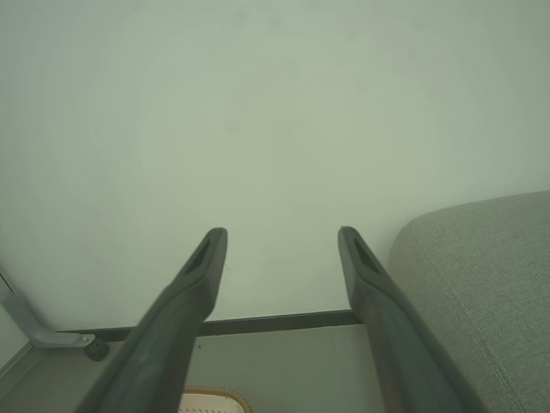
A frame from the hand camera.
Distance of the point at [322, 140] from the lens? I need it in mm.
~518 millimeters

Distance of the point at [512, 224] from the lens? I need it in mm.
~351 millimeters

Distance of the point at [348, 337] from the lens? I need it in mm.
~651 millimeters

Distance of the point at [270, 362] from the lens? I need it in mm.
~644 millimeters

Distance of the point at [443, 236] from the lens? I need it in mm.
~391 millimeters

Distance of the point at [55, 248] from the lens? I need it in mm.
~734 millimeters

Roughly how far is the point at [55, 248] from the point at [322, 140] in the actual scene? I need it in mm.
~717 millimeters

